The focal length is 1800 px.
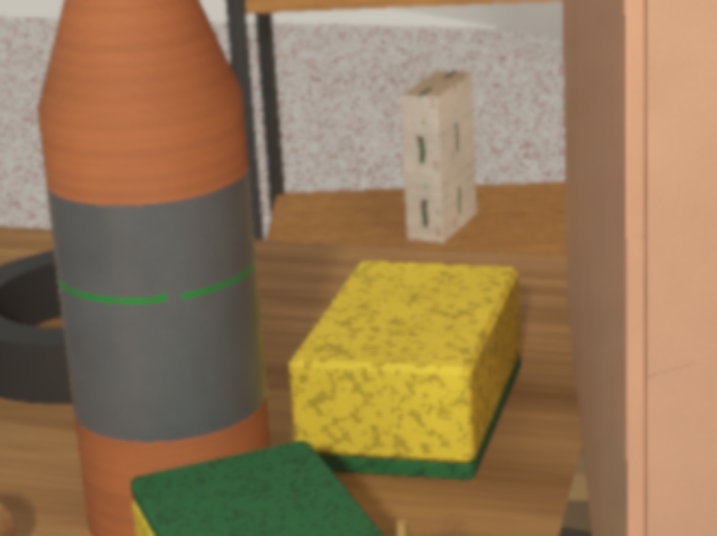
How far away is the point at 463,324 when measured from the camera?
2.013 feet

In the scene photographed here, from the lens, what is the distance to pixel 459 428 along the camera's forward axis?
0.59 meters

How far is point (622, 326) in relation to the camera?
0.37 m

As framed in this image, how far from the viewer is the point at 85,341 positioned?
0.54 meters

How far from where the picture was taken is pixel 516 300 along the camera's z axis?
0.66 m

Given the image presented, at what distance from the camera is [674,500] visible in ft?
1.19
